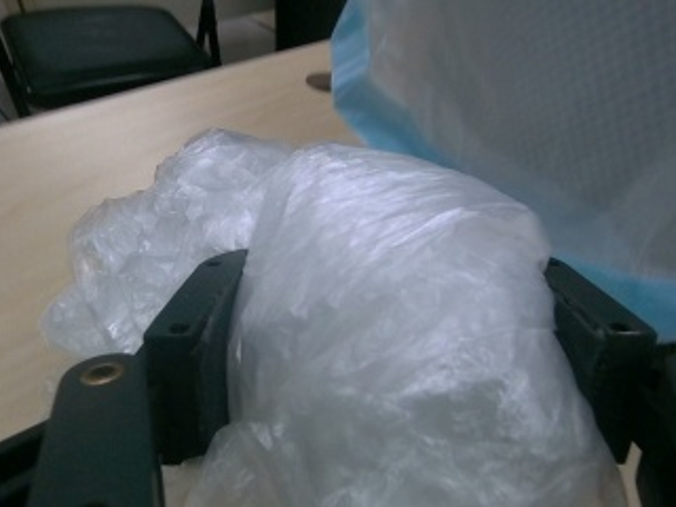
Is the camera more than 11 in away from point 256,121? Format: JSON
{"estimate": true}
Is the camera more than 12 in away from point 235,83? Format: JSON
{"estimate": true}
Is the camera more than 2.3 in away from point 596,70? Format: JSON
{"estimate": true}
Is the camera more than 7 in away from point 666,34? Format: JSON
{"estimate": false}
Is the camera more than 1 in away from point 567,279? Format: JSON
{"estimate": true}
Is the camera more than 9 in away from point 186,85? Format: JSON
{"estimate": true}
